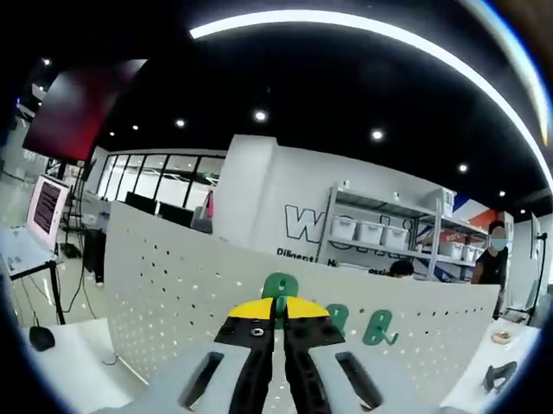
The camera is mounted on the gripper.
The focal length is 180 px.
In this photo, of the point at <279, 180> and the point at <198, 310>, the more distant one is the point at <279, 180>.
Measured point to point, the point at <198, 310> and the point at <236, 323> are 14 centimetres apart.
From the viewpoint of this photo, the point at <138, 200> is 215 centimetres away.
The estimated depth of the point at <183, 180> from the camera is 358 centimetres.
Of the point at <163, 231> and the point at <156, 170>, the camera is closer to the point at <163, 231>.
